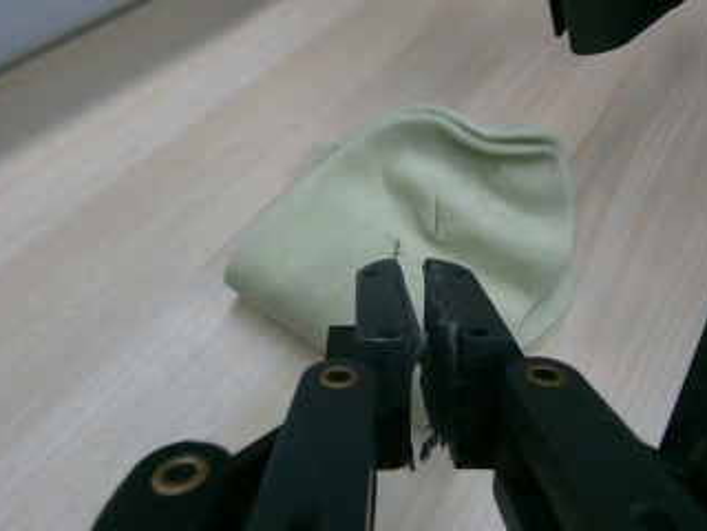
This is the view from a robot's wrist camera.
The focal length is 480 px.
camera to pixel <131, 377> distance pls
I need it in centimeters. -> 13.6 cm
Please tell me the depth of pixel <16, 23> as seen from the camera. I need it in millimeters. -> 159 mm
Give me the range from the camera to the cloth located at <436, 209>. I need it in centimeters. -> 13.8 cm
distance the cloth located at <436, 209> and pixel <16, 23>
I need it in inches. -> 5.9 in
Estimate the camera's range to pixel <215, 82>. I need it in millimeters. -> 186 mm
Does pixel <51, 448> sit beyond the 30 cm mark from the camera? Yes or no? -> no
